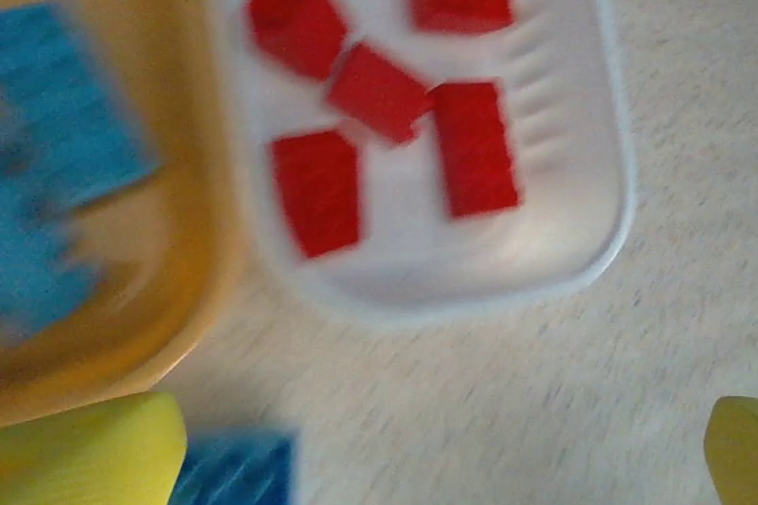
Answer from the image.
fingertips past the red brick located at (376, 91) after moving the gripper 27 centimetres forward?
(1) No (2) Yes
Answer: 2
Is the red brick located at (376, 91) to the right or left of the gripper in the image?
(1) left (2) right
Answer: 1
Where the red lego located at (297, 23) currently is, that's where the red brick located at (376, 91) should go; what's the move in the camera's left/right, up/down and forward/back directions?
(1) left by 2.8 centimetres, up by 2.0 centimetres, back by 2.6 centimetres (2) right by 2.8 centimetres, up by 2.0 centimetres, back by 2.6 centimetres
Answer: 1
